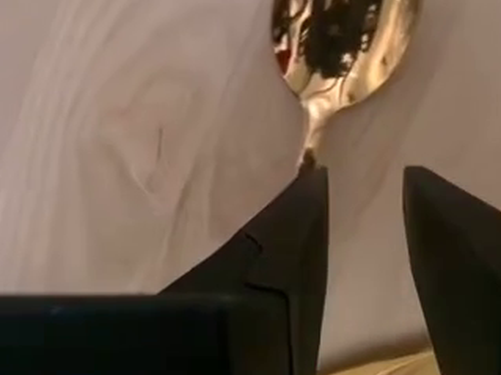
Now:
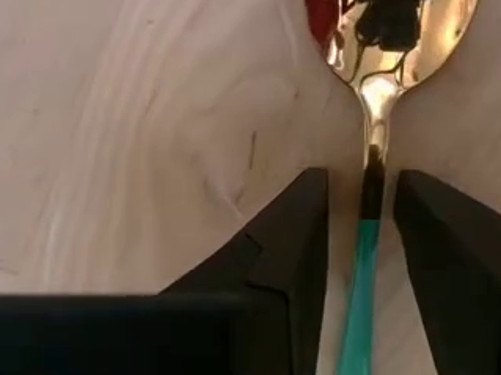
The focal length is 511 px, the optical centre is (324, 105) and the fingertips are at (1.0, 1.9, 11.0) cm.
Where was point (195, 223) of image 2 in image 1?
[114, 201]
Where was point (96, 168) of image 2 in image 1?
[33, 158]
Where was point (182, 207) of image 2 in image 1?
[103, 189]
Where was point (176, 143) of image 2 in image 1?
[97, 137]
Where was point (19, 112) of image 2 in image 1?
out of view
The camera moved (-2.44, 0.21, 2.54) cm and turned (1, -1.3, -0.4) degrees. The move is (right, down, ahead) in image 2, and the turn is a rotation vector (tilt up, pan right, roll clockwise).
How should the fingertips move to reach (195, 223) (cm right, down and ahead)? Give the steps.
Match in image 1: (114, 201)
Lens distortion: small
With the camera's turn undone = (114, 201) rotated by (-1, 1.3, 0.4) degrees = (126, 208)
Shift in x = 126 - 195 = -69 px
Pixels from centre = 126 - 324 = -198 px
Depth = (focal length * move right - pixels from centre * move ahead) / shift = (511 * (-2.44) - (-198) * 2.54) / (-69) = (-1246.84 - (-502.92)) / (-69) = -743.92 / (-69) = 10.8 cm
Right of the camera = (x - centre x) * depth / focal length = (195 - 324) * 10.8 / 511 = -2.7 cm
Down from the camera = (y - centre y) * depth / focal length = (223 - 105) * 10.8 / 511 = 2.5 cm
Offset = (right, down, depth) - fingertips = (-2.7, 2.5, 10.8) - (1.0, 1.9, 11.0) = (-3.7, 0.6, -0.2) cm
Between the fingers? maybe
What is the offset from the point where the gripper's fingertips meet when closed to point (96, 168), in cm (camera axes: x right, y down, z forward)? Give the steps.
Match in image 1: (33, 158)
Lens distortion: small
With the camera's turn undone = (33, 158) rotated by (-1, 1.3, 0.4) degrees = (47, 164)
Shift in x = 47 - 96 = -49 px
Pixels from centre = 47 - 324 = -277 px
Depth = (focal length * move right - pixels from centre * move ahead) / shift = (511 * (-2.44) - (-277) * 2.54) / (-49) = (-1246.84 - (-703.58)) / (-49) = -543.26 / (-49) = 11.1 cm
Right of the camera = (x - centre x) * depth / focal length = (96 - 324) * 11.1 / 511 = -5.0 cm
Down from the camera = (y - centre y) * depth / focal length = (168 - 105) * 11.1 / 511 = 1.4 cm
Offset = (right, down, depth) - fingertips = (-5.0, 1.4, 11.1) - (1.0, 1.9, 11.0) = (-6.0, -0.5, 0.1) cm
Between the fingers? no
